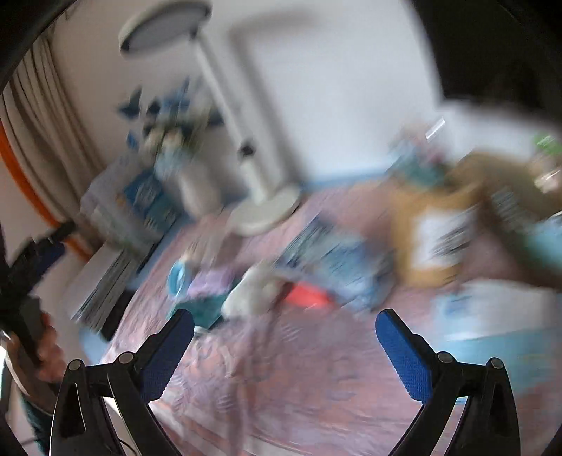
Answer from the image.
[request] At what distance from the camera does the blue packet seen at (337, 266) appear?
[reply] 22.8 centimeters or so.
[request] Say the depth of the white plush seen at (251, 291).
[reply] It's roughly 25.7 centimeters from the lens.
[request] Report the depth value at the brown box seen at (436, 239).
[reply] It's roughly 16.4 centimeters from the lens.
[request] For the log: distance between the cloth seen at (299, 378) and pixel (378, 112)?
[reply] Close to 46.3 centimeters.
[request] Judging by depth only, is the cloth seen at (299, 378) nearer to the viewer than pixel (380, 221)? Answer yes or no.
[reply] Yes.
